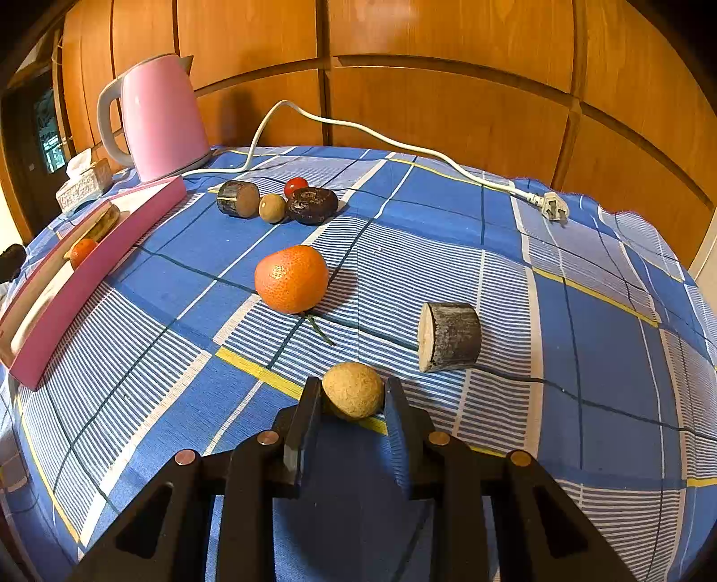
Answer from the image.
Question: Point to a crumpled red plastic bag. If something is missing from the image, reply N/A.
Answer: N/A

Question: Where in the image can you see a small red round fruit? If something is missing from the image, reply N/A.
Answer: [296, 185]

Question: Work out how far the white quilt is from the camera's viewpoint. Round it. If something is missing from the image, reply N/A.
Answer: N/A

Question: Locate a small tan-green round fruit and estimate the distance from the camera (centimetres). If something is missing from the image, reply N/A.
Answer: [272, 207], 22 centimeters

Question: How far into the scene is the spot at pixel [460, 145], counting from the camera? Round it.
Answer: 33 centimeters

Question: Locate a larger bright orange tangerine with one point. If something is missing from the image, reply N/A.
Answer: [292, 279]

